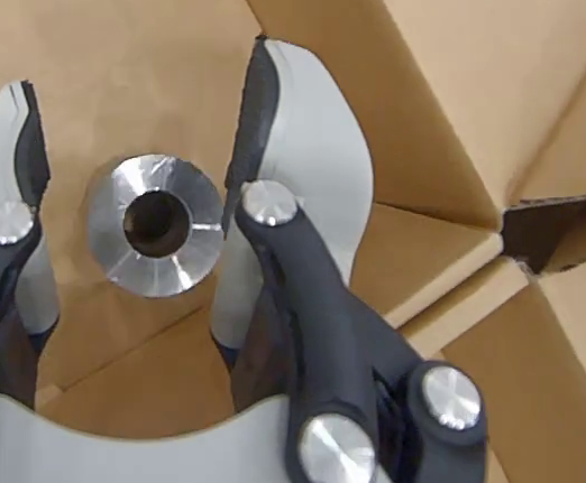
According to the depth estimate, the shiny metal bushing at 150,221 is 14.7 centimeters from the camera.
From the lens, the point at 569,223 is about 17.1 centimeters away.
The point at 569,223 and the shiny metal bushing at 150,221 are 11.7 centimeters apart.
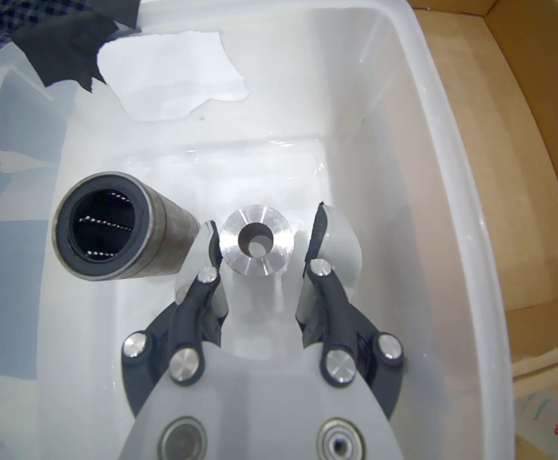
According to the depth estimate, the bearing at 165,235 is 10.2 centimeters from the camera.
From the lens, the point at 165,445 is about 4.1 centimeters away.
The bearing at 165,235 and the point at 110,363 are 12.1 centimeters apart.
